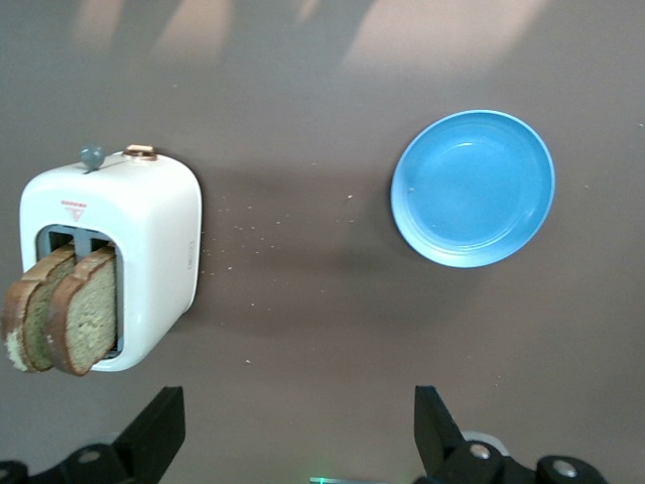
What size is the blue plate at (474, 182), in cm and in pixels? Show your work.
Real size ≈ 19.9 cm
Opposite edges: (391, 188), (553, 188)
Size in the image = 553 - 391 = 162 px
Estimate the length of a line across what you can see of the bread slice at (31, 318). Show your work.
Real size ≈ 10.5 cm
Opposite edges: (20, 369), (45, 256)
Size in the image = sqrt((45 - 20)^2 + (369 - 256)^2) = 116 px
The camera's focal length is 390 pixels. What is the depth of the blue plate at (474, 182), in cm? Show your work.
Distance = focal length * real size / size in the image = 390 * 19.9 / 162 = 47.9 cm
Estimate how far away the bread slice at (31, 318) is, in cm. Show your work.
Distance = focal length * real size / size in the image = 390 * 10.5 / 116 = 35.3 cm
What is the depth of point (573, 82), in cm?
46.2
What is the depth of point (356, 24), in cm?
45.2
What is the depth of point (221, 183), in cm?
52.1
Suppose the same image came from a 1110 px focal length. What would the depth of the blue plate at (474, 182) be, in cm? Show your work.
Distance = focal length * real size / size in the image = 1110 * 19.9 / 162 = 136.4 cm
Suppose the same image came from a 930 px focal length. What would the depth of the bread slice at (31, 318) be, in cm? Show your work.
Distance = focal length * real size / size in the image = 930 * 10.5 / 116 = 84.2 cm
